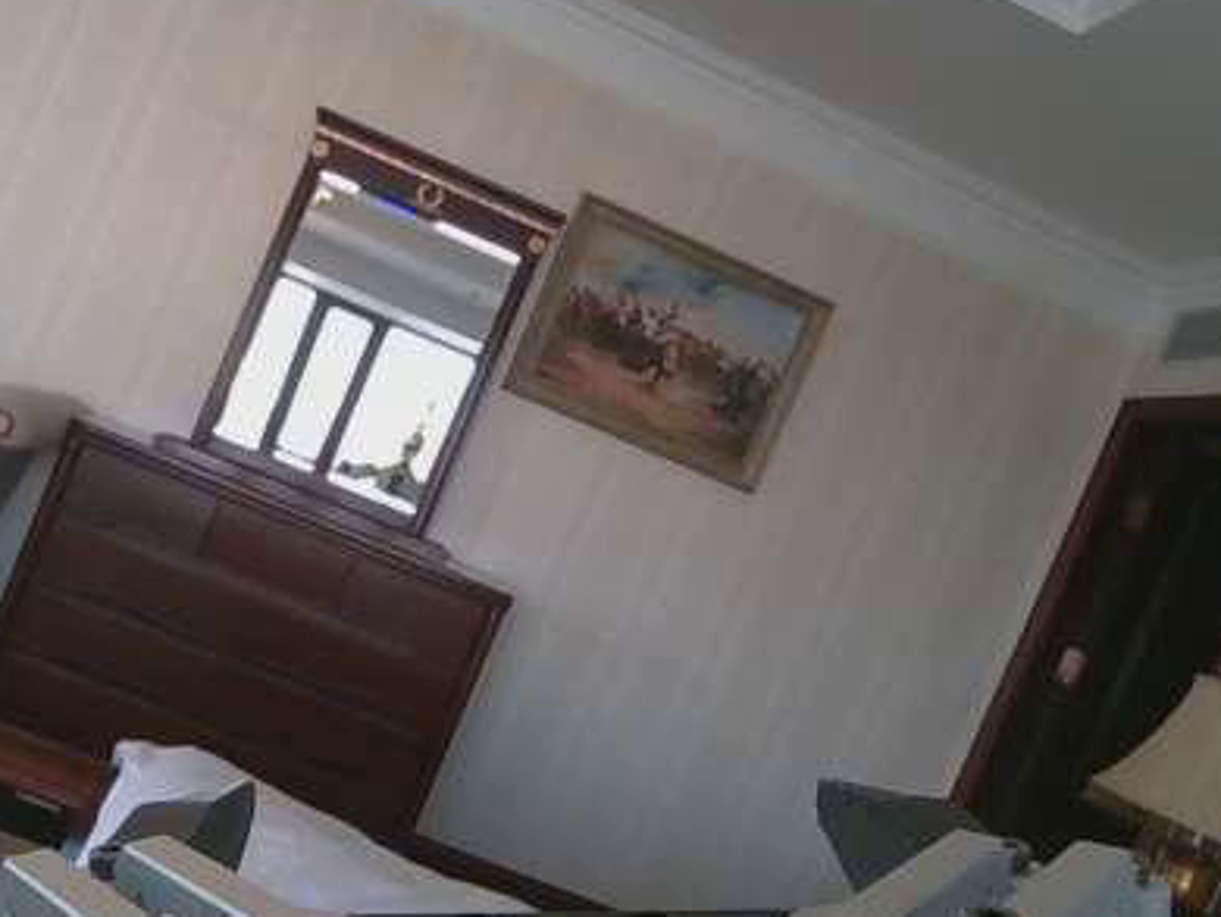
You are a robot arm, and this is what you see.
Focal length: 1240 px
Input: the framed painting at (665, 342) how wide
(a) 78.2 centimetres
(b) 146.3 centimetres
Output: a
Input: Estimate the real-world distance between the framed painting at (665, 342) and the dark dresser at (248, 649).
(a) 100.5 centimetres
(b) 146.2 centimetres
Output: b
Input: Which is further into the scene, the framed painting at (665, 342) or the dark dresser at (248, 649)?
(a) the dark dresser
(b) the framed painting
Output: b
